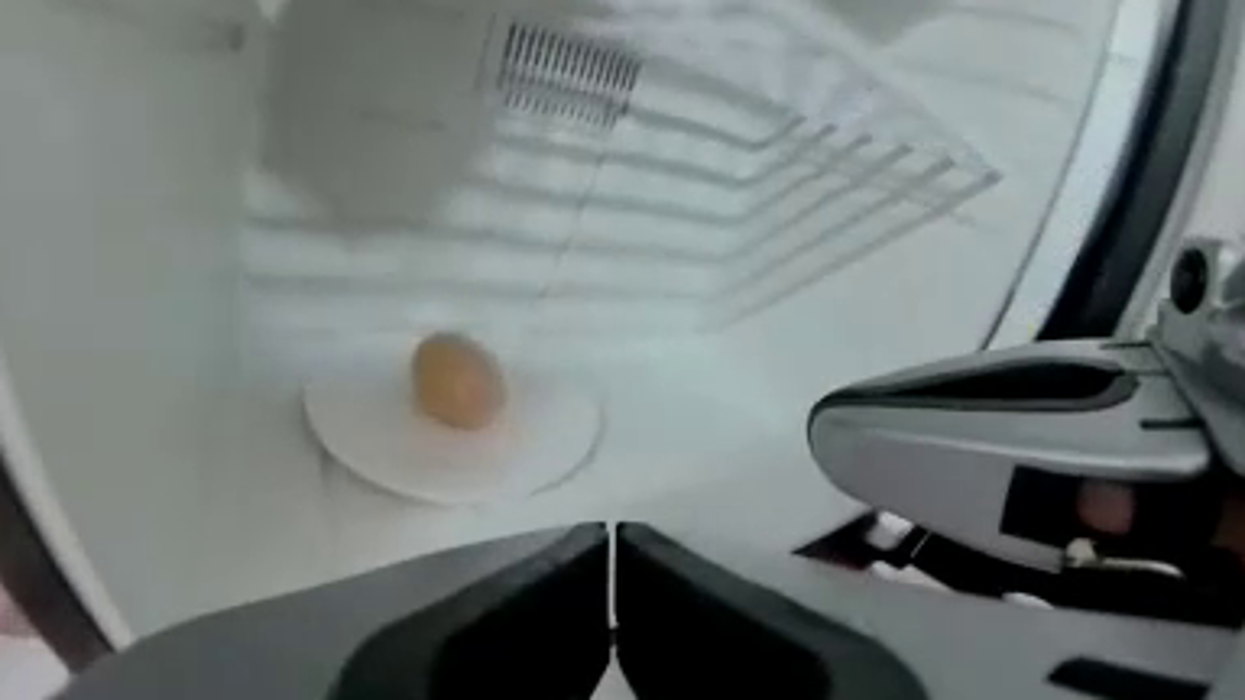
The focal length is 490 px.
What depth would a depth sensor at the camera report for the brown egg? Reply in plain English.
Approximately 22.8 cm.

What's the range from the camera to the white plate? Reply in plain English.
Looks like 21.5 cm.

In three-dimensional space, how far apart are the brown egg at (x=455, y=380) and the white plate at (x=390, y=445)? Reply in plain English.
That's roughly 4.4 cm.

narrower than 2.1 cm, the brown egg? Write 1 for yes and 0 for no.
0

